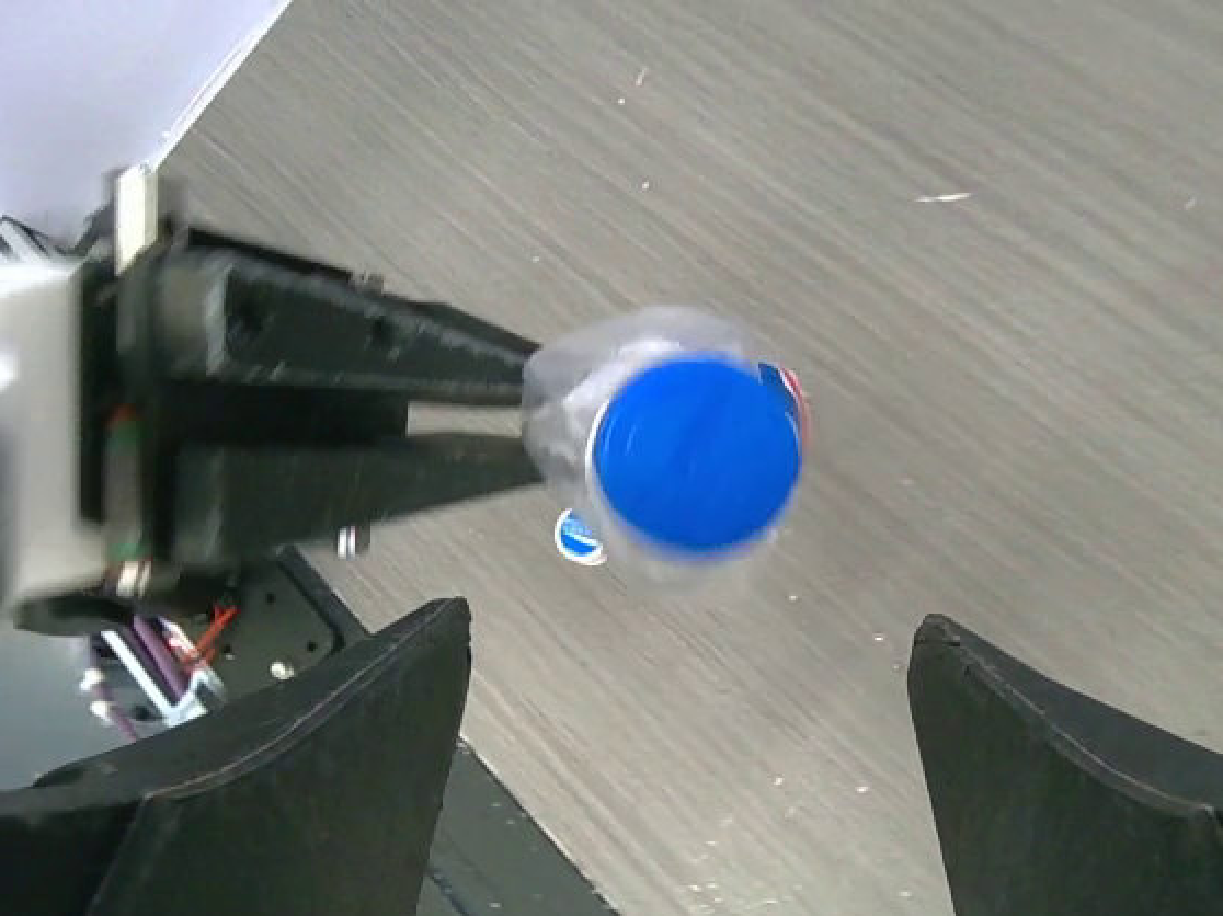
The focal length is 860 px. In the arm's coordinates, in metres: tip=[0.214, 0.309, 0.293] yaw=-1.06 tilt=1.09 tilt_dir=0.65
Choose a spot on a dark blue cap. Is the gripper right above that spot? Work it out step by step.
Dark blue cap: pixel (693, 439)
Where the gripper would land: (835, 673)
Error right in the picture ≈ 0.009 m, after correcting for the viewing angle (in raw pixels, the point is left of the landing spot)
Error up in the picture ≈ 0.025 m
Picture right, in the arm's axes = (cos(yaw), sin(yaw)) = (cos(-1.06), sin(-1.06)) = (0.489, -0.872)
Picture up, in the arm's axes = (-sin(yaw), cos(yaw)) = (0.872, 0.489)
Move = error right × picture right + error up × picture up = 0.009 × (0.489, -0.872) + 0.025 × (0.872, 0.489) = (0.026, 0.004) m
New position = tip + move = (0.214, 0.309) + (0.026, 0.004) = (0.240, 0.313) m
Distance to move = √(0.026² + 0.004²) = 0.026 m
Lined up (within 0.02 m)? 0.026 ≥ 0.02, so no
